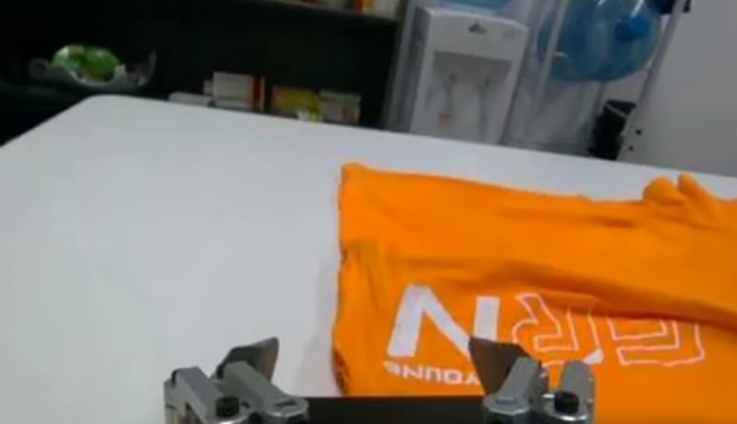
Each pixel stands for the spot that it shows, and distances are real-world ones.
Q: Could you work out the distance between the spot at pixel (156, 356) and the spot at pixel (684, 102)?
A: about 2266 mm
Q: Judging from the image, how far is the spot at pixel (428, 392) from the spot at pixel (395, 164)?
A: about 314 mm
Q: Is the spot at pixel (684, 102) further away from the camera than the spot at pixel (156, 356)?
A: yes
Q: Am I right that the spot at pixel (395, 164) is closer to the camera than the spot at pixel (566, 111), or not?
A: yes
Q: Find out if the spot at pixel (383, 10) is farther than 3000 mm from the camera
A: no
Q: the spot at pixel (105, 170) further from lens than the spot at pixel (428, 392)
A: yes
